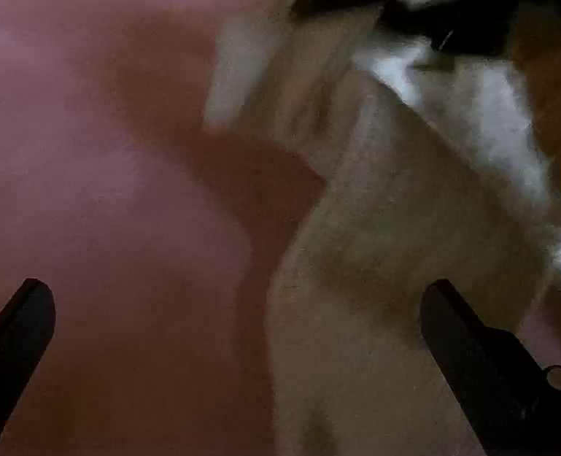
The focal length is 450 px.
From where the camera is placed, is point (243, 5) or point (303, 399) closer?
point (303, 399)

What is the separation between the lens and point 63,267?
18.8 centimetres

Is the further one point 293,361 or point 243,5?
point 243,5

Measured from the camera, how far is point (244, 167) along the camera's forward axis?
25.4 centimetres

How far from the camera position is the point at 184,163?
0.247 m

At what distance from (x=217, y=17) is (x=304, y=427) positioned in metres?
0.357

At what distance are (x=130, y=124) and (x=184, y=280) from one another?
11.9 cm

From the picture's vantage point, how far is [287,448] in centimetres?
15.7

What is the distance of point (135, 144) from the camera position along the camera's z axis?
0.250 m

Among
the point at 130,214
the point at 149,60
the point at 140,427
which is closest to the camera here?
the point at 140,427

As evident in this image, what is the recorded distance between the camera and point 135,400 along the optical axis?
15.8cm

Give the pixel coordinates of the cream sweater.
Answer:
[422,184]

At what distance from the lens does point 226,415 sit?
162 mm

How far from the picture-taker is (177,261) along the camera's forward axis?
0.205 meters

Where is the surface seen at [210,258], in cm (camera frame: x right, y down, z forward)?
(-3.3, 1.5, 20.9)

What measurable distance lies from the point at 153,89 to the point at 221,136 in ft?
0.222

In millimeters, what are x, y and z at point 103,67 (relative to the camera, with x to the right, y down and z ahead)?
(-130, -116, 297)

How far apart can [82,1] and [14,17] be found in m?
0.071
